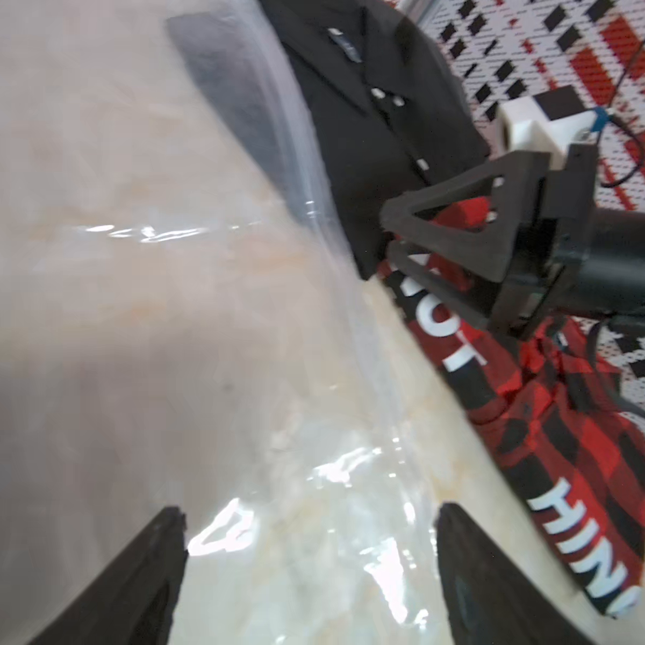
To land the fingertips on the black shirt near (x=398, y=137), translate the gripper 84 mm right, 77 mm up and 305 mm forward.
